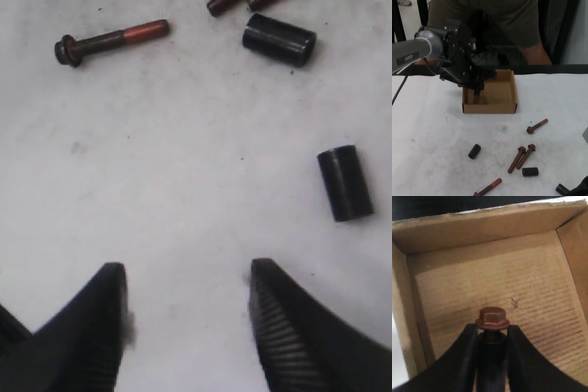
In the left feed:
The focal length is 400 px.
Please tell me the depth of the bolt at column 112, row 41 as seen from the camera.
Approx. 0.244 metres.
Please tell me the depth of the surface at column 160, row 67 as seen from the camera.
Approx. 0.240 metres.
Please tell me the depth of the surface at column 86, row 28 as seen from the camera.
Approx. 0.260 metres.
